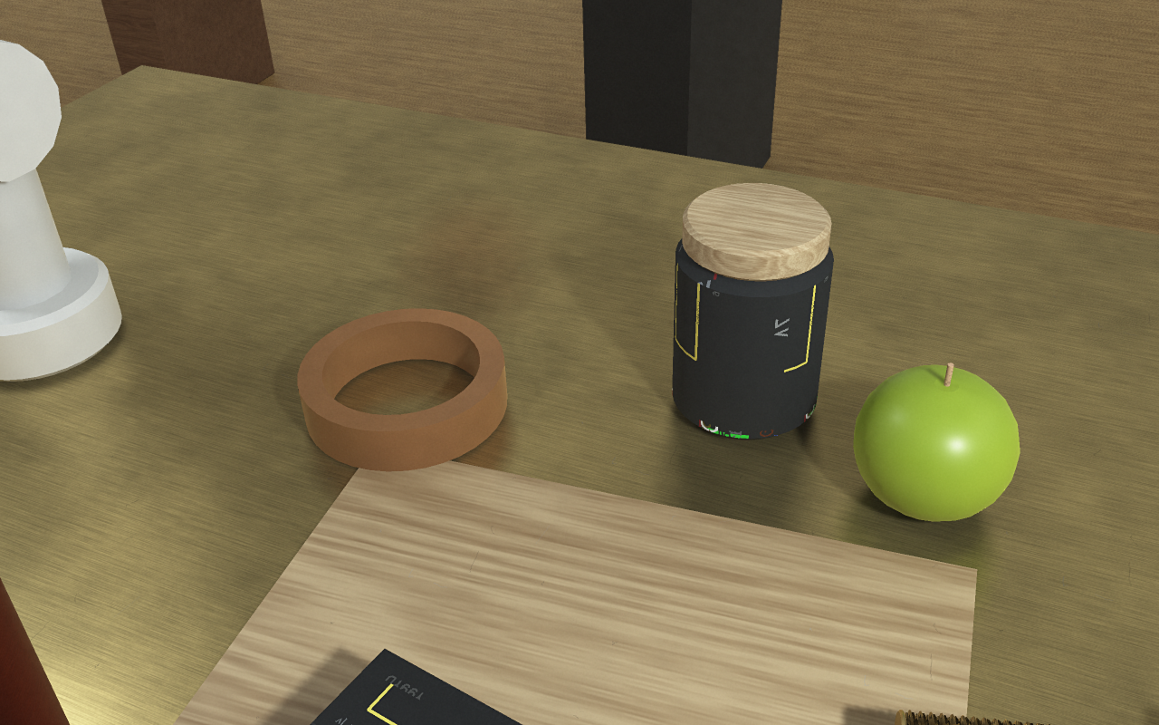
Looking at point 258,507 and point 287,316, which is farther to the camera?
point 287,316

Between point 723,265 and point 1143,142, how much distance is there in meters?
2.452

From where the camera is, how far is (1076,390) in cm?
56.1

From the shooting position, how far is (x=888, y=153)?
2.561m

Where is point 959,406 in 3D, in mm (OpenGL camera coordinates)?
(152, -18, -458)

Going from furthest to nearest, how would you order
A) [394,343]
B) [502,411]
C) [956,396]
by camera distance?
[394,343], [502,411], [956,396]

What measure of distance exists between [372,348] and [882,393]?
257 millimetres

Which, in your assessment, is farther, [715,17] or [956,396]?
[715,17]

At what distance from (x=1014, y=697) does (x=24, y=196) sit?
0.499 metres

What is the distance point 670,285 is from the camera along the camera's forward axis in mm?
648

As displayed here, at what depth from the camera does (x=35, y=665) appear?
358 mm

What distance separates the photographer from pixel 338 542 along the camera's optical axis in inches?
19.29

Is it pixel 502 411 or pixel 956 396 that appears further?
pixel 502 411

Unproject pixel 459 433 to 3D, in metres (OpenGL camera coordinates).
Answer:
(-0.055, -0.033, -0.526)

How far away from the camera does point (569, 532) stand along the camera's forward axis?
1.610 feet

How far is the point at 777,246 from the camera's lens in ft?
1.567

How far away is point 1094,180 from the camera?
95.68 inches

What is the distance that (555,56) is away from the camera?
3083mm

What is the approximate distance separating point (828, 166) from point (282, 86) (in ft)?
4.680

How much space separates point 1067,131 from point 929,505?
244.4cm

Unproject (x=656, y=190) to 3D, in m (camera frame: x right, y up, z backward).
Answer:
(0.050, 0.111, -0.741)

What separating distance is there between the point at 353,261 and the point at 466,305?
0.088 meters

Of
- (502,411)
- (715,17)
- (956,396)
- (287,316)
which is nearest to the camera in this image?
(956,396)
